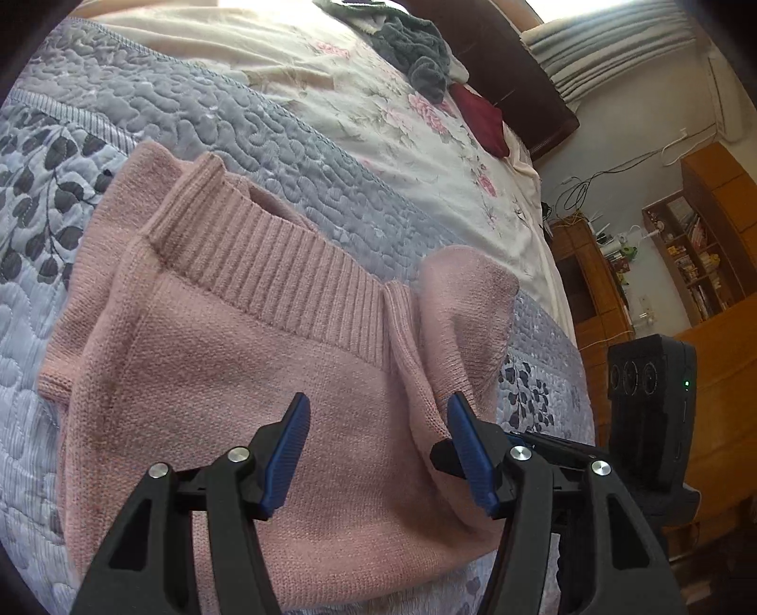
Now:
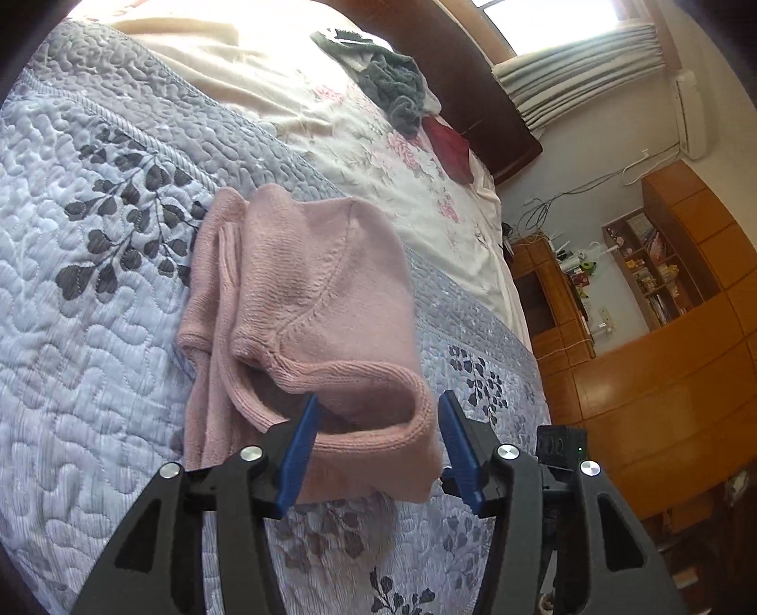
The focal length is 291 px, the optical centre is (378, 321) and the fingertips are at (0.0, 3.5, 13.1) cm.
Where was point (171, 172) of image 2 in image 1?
[80, 141]
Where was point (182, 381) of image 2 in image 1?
[53, 441]
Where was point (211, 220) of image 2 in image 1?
[112, 187]
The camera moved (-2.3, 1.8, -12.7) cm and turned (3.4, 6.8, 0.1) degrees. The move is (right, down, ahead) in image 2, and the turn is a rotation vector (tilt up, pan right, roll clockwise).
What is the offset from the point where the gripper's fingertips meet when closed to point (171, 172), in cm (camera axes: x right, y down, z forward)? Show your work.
In image 1: (80, 141)
Lens distortion: too large to triangulate
Depth ≈ 19.3 cm
Right of the camera ≈ -19.3 cm
Down from the camera ≈ -13.9 cm
Offset = (right, down, depth) − fingertips = (-19.3, -13.9, 19.3) − (0.0, 3.5, 13.1) = (-19.3, -17.4, 6.2) cm
Between the fingers? no
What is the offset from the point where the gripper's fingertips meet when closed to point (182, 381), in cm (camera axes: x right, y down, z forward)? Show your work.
In image 1: (53, 441)
Lens distortion: too large to triangulate
Depth ≈ 16.3 cm
Right of the camera ≈ -13.4 cm
Down from the camera ≈ 4.0 cm
Offset = (right, down, depth) − fingertips = (-13.4, 4.0, 16.3) − (0.0, 3.5, 13.1) = (-13.4, 0.5, 3.2) cm
Between the fingers? no
